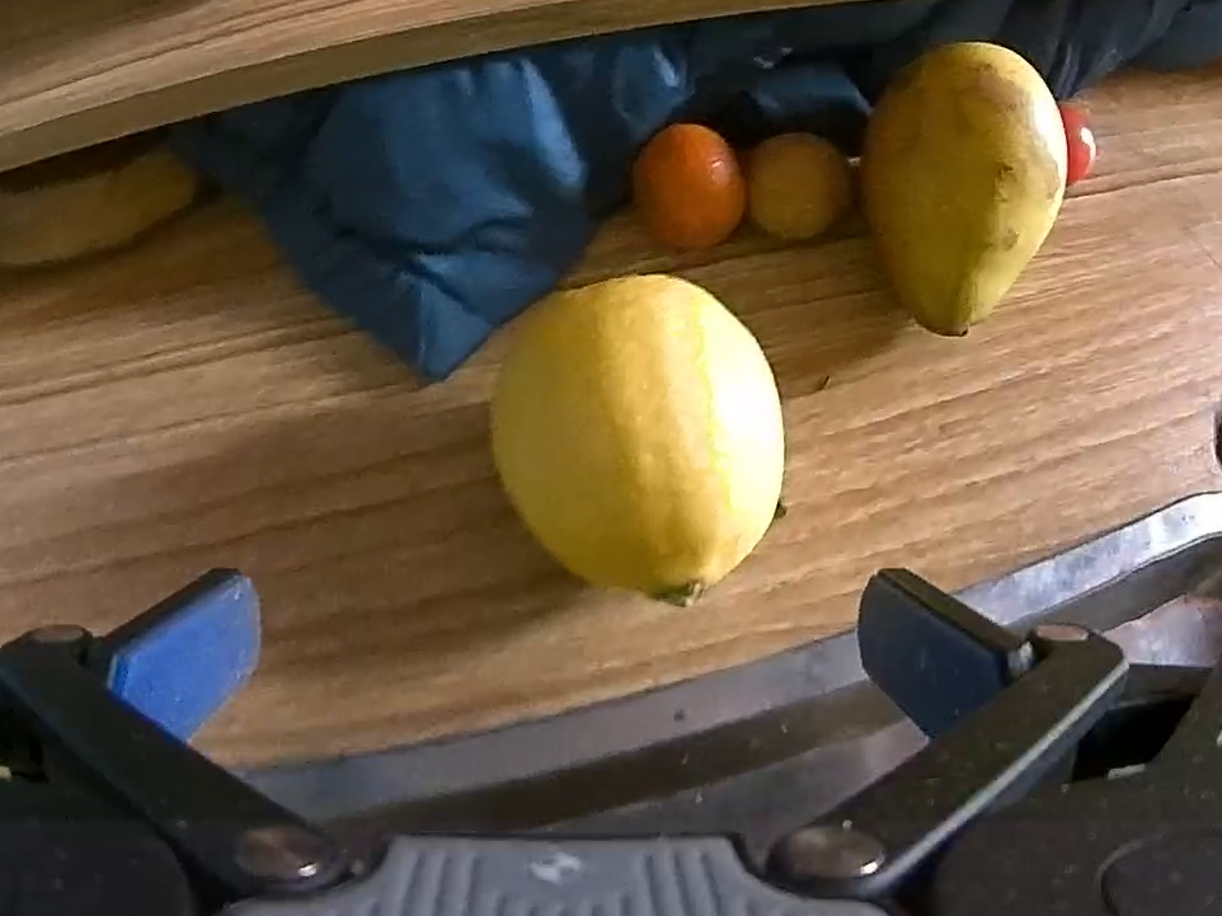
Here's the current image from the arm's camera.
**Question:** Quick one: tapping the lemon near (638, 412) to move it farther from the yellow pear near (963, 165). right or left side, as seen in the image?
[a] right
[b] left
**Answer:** a

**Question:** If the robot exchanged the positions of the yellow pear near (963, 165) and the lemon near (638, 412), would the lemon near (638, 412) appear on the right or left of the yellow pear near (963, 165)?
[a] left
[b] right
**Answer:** b

